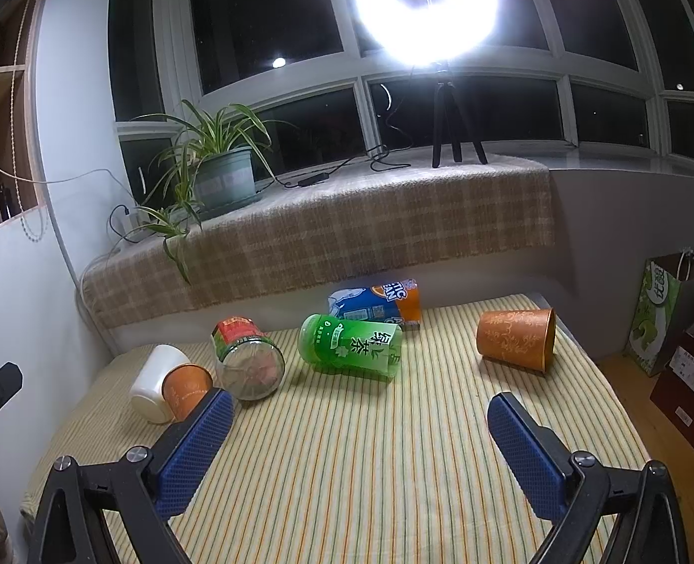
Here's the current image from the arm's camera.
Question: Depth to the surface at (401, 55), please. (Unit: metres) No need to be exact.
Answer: 0.94 m

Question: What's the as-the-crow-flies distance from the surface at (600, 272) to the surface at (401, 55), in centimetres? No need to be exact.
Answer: 103 cm

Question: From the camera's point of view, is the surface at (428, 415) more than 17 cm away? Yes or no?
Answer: Yes

